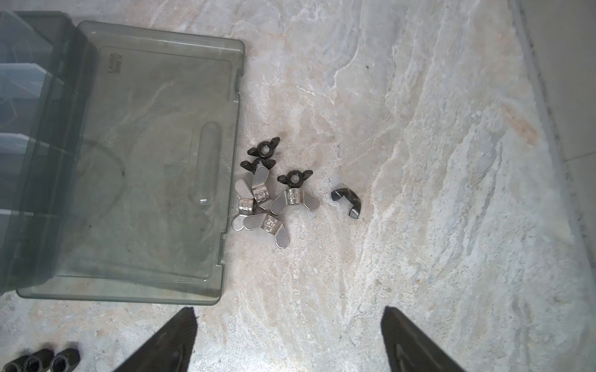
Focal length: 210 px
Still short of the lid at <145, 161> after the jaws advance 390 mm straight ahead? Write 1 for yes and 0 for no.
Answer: 0
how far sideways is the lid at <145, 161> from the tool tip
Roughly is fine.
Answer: For the lid at <145, 161>: 0.18 m left.
